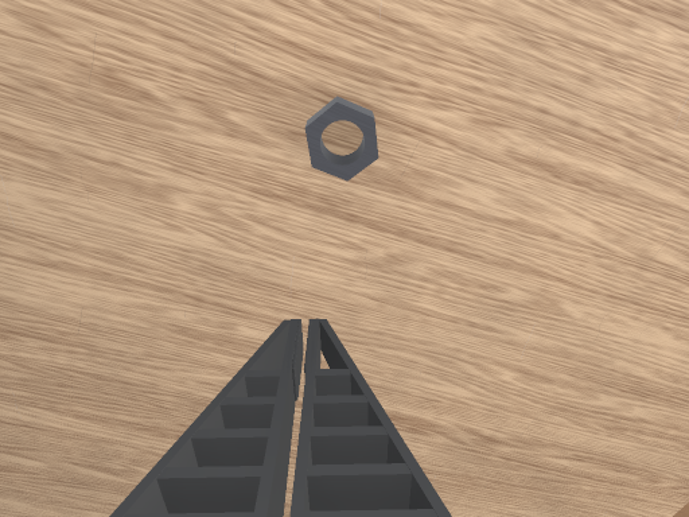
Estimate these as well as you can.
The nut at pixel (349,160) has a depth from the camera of 259 millimetres.
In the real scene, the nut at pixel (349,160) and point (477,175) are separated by 83 millimetres, point to point.
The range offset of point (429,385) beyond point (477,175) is 85 millimetres.
